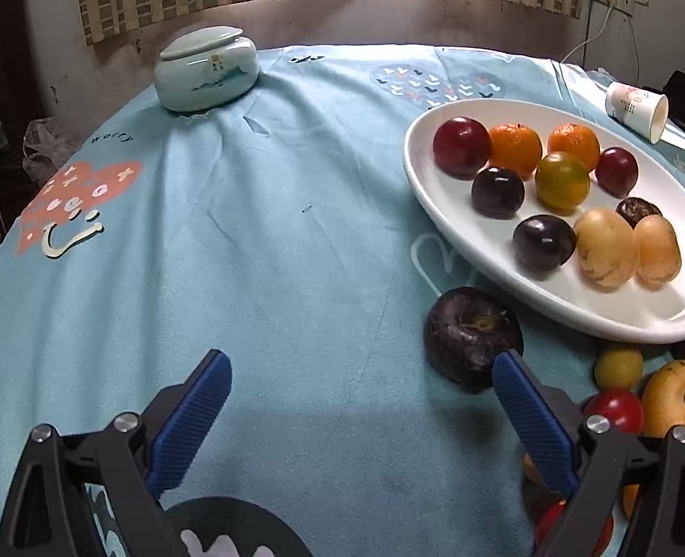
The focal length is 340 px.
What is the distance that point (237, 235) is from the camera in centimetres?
20.3

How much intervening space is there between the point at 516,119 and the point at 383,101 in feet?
0.453

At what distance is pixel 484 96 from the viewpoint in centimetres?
34.0

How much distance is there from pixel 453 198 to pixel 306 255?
98 mm

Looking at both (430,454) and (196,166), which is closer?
(430,454)

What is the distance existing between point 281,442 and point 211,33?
0.427m

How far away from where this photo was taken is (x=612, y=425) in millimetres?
61

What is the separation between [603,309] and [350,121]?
253 mm

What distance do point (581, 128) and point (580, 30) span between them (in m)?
0.988

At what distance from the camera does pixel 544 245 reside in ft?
0.480

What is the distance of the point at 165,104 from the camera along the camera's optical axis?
34.0 centimetres

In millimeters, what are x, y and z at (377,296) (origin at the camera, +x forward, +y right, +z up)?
(171, 18, -9)

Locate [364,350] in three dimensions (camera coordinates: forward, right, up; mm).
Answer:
(153, 10, -33)

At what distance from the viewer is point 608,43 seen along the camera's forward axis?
67.3 cm

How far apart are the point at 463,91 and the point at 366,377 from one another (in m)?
0.360

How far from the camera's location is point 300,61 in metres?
0.402

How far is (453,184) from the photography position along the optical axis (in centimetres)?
21.5

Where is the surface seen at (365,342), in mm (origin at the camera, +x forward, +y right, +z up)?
(155, 10, -29)

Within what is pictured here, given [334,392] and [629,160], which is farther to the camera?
[629,160]

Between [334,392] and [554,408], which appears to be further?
[334,392]

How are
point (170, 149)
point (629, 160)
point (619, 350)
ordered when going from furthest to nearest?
point (170, 149) > point (629, 160) > point (619, 350)

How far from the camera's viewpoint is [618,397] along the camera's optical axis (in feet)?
0.334

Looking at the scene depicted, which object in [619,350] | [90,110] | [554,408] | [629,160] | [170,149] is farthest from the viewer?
[90,110]
